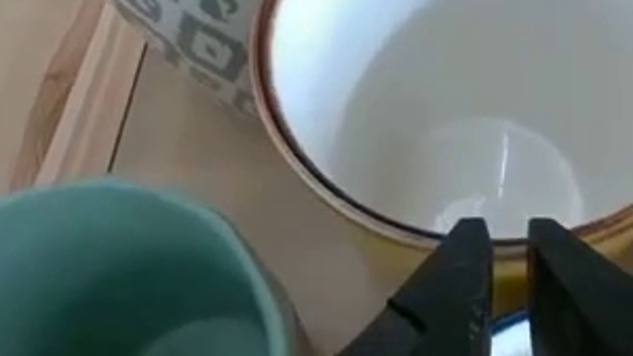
Estimate how far from the lens the surface at (207, 45) is. Answer in millimeters. Digits only.
197
Is the surface at (511, 26) or is the surface at (437, 340) the farther one from the camera?
surface at (511, 26)
Compute the depth of the surface at (47, 20) in camera coordinates. Answer in millimeters. Digits only.
364
For the surface at (543, 161) and the surface at (482, 255), which is farther from the camera?
surface at (543, 161)
The surface at (615, 196) is how far from the camera? Answer in millimeters. Digits only.
148
distance from the surface at (437, 340) to the surface at (615, 196)? Answer in millimeters. Digits only.
100
